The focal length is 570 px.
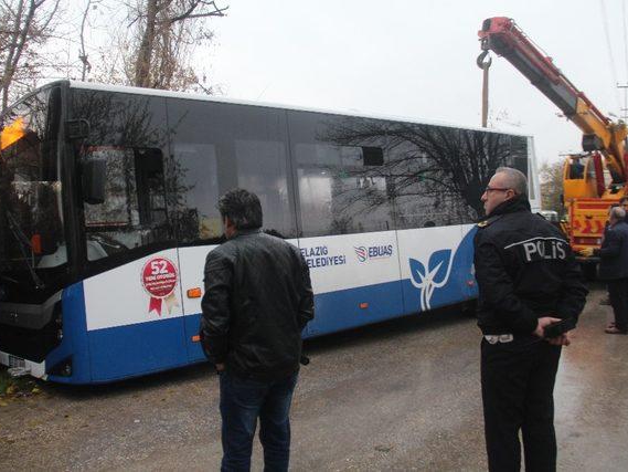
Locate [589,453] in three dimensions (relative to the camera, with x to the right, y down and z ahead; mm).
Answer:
(2004, 1580, 4202)

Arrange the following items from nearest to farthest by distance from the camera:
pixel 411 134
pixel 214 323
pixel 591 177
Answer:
1. pixel 214 323
2. pixel 411 134
3. pixel 591 177

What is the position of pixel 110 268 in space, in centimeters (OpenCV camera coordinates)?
(-201, 32, 561)

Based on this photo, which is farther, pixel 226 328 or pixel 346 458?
pixel 346 458

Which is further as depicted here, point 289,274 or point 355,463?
point 355,463

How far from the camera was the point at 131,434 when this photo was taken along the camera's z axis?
16.0 ft

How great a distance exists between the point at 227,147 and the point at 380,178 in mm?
2598

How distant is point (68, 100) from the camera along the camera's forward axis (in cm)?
550

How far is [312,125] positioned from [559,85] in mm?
8370

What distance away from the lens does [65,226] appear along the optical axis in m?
5.44

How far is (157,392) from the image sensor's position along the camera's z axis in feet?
19.9

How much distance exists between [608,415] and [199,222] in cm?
436

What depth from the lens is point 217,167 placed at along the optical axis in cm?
646

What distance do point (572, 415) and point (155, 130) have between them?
4848mm

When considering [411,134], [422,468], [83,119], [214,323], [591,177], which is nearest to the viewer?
[214,323]

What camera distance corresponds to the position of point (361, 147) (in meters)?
8.07

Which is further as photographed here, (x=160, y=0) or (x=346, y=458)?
(x=160, y=0)

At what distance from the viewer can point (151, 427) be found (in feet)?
16.5

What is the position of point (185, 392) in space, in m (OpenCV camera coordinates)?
(-1.36, 1.66, 6.05)

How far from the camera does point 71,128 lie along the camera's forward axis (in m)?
5.44

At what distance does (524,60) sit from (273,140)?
318 inches

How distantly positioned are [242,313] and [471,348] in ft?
17.9

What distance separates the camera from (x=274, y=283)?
3043 millimetres
